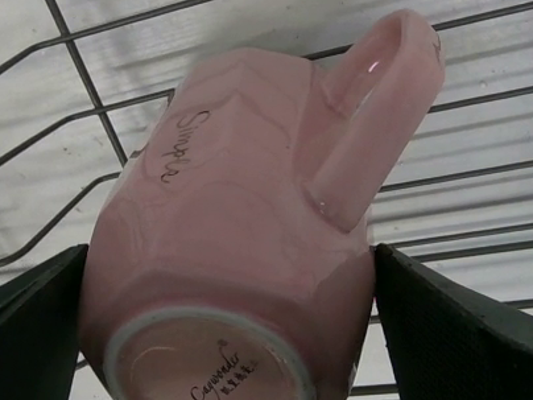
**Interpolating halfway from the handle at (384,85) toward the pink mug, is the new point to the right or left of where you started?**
Left.

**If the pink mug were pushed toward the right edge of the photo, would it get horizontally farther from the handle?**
No.

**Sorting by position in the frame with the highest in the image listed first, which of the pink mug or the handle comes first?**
The handle.

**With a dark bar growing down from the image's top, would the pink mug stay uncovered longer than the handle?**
Yes.

